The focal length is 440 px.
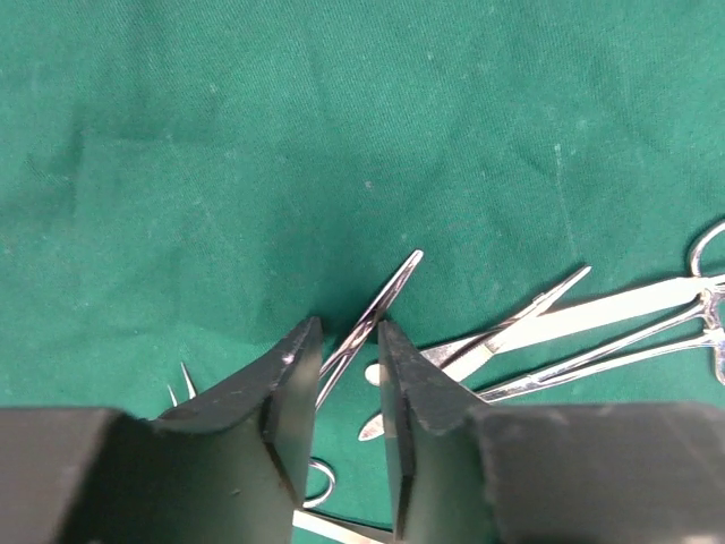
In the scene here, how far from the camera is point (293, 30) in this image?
0.109 metres

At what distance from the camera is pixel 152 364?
0.161 metres

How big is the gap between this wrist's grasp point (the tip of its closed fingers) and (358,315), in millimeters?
7

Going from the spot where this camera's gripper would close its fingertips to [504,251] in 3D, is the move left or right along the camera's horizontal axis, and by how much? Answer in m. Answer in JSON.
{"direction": "right", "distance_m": 0.047}

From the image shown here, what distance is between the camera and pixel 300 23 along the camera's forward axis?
10.8 cm

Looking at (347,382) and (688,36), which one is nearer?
(688,36)

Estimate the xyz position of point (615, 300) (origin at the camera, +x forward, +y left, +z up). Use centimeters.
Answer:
(13.6, -7.7, -0.7)

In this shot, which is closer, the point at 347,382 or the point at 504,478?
the point at 504,478

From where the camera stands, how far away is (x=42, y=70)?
0.117 meters

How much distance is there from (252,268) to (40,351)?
0.303 ft

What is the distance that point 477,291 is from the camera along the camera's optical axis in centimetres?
13.8

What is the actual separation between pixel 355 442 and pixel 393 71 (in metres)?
0.131

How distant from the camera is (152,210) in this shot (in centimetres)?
13.4

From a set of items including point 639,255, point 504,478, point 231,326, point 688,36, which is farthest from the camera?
point 231,326

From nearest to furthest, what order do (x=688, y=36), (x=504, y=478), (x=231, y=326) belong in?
(x=504, y=478)
(x=688, y=36)
(x=231, y=326)

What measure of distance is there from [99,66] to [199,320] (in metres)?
0.080

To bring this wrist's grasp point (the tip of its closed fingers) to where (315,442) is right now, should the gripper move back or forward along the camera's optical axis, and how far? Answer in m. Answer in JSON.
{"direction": "forward", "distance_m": 0.025}

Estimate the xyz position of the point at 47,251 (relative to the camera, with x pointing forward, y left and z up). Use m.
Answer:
(0.143, 0.104, 0.009)

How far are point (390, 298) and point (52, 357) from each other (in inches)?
5.04

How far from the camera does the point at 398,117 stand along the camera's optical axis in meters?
0.117

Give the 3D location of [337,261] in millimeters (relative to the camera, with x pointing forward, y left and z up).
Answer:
(137, 9, 5)

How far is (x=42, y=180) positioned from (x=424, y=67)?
11.6 cm

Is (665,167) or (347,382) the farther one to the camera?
(347,382)

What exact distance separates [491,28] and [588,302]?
3.30 inches

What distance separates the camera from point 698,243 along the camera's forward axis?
0.125m

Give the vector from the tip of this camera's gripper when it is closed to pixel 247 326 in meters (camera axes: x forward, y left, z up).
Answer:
(0.001, 0.034, 0.000)

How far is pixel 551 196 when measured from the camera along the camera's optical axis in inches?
4.85
